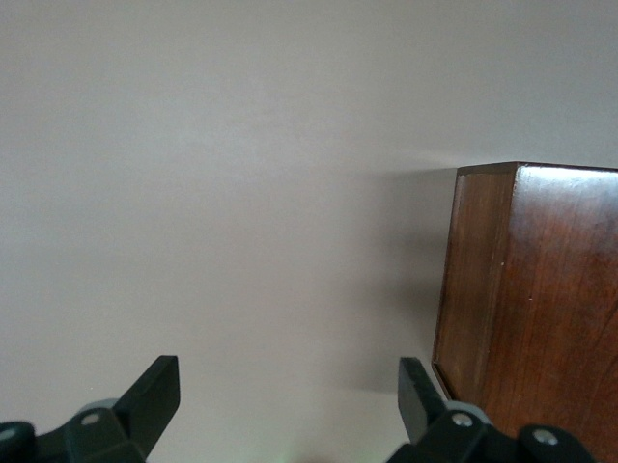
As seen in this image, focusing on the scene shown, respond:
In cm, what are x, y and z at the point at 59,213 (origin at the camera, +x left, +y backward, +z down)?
(45.9, -67.4, -4.0)

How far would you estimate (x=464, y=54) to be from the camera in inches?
23.12

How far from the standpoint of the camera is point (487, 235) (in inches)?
18.42

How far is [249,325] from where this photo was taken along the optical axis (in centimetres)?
67.7

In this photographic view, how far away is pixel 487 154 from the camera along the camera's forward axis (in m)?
0.60

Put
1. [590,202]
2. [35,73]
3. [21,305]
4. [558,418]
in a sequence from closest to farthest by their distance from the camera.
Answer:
[590,202] < [558,418] < [35,73] < [21,305]

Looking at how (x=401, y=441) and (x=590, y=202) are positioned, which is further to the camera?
(x=401, y=441)

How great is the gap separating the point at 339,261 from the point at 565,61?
475mm

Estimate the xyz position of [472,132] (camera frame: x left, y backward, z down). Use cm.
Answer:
(-26.0, -60.2, -16.7)

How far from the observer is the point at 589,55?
1.884ft

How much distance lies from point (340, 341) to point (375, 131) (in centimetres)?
36.9

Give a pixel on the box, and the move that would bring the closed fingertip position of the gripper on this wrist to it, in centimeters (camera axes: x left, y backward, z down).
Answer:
(526, 299), offset (-25.3, -25.5, 1.0)

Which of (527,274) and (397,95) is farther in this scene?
(397,95)

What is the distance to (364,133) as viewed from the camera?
61.5 cm

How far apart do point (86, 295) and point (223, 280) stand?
0.871 feet

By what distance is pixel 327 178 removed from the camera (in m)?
0.63

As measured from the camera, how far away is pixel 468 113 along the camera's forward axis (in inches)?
23.57

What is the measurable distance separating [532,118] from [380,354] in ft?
1.53
